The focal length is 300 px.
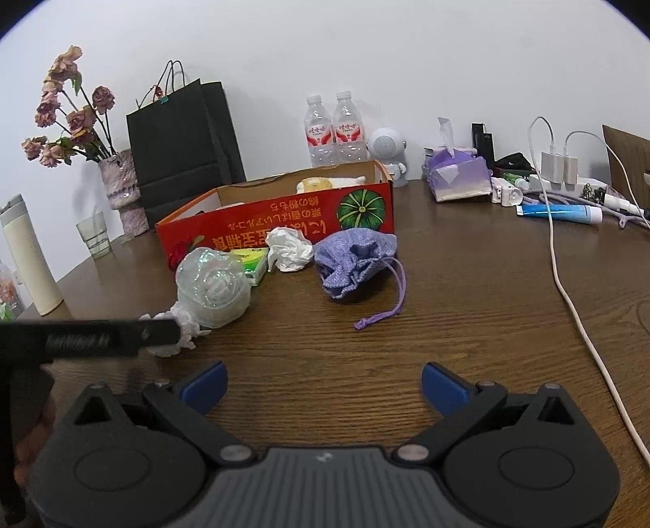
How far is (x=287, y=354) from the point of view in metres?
0.214

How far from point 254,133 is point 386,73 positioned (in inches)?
13.51

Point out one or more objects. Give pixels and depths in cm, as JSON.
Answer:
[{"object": "black paper bag", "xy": [183, 150], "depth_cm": 57.0}]

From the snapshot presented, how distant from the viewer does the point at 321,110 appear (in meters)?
0.573

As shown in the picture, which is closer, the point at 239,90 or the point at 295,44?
the point at 295,44

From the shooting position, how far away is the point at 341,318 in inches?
9.56

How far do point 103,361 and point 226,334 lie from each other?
142mm

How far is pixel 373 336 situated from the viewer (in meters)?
0.217

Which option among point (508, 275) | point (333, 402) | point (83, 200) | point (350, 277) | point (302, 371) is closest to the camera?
point (333, 402)

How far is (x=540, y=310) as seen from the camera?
0.202 meters

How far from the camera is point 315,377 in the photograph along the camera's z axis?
0.192m

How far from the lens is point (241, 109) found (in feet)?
2.015

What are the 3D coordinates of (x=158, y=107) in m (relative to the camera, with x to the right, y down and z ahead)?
(-0.390, -0.431, 0.526)

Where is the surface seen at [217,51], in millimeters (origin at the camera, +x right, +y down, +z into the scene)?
(-266, -594, 529)

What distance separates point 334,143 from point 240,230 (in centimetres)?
35.7

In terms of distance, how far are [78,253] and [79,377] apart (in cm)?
103.8

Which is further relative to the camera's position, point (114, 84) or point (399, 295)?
point (114, 84)

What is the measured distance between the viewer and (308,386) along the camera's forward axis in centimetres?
18.5
